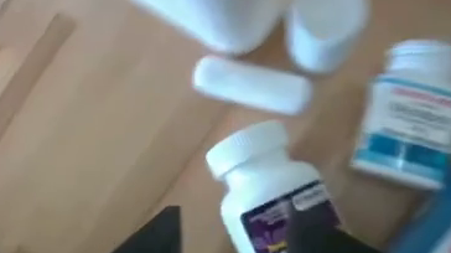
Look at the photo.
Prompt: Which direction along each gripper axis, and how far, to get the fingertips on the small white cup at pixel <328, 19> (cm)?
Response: 5.9 cm right, 5.0 cm up, 12.8 cm forward

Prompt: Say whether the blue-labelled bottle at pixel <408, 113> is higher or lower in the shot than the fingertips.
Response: higher

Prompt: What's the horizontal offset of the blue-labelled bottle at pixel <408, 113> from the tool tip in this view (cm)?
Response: 11.0 cm right

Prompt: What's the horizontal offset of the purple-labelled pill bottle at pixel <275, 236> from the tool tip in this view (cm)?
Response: 3.1 cm right

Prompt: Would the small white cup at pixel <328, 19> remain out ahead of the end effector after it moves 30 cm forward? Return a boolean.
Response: false

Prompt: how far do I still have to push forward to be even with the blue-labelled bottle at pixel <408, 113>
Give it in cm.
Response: around 12.6 cm

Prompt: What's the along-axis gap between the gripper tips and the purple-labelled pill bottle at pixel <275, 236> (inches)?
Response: around 3.5 in

